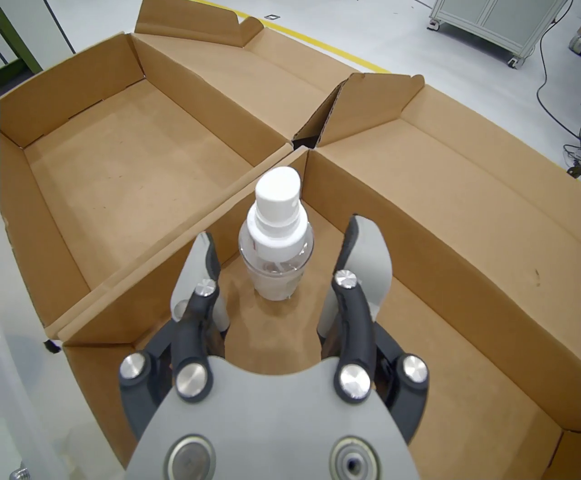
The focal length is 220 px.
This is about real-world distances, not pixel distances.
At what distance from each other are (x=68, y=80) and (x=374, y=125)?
15.81 inches

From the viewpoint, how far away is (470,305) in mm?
154

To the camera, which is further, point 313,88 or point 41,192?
point 313,88

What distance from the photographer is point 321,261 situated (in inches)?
8.17

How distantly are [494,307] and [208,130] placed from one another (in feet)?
1.10

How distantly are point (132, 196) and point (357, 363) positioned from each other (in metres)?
0.27

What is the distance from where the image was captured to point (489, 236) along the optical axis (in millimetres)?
162

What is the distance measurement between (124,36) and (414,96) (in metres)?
0.41

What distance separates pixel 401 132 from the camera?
0.26 meters

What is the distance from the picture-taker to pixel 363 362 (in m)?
0.06

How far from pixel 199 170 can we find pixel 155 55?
6.67 inches

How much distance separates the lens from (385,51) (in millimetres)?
1631

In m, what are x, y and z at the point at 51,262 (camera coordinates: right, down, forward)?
(-0.192, 0.025, 0.174)

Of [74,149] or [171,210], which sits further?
[74,149]

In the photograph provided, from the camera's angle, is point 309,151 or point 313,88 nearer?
point 309,151

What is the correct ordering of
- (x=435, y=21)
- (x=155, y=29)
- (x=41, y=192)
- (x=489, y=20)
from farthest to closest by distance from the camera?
1. (x=435, y=21)
2. (x=489, y=20)
3. (x=155, y=29)
4. (x=41, y=192)

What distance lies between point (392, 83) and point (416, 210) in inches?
6.15

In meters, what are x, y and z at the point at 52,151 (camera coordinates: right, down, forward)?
(-0.302, -0.108, 0.272)

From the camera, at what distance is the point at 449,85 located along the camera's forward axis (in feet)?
4.76

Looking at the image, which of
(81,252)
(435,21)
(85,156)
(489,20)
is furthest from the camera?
(435,21)

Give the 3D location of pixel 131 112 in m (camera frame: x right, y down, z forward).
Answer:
(-0.210, -0.170, 0.299)

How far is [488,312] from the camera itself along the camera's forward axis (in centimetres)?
14.6

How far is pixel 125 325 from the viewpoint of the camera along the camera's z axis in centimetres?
15.5
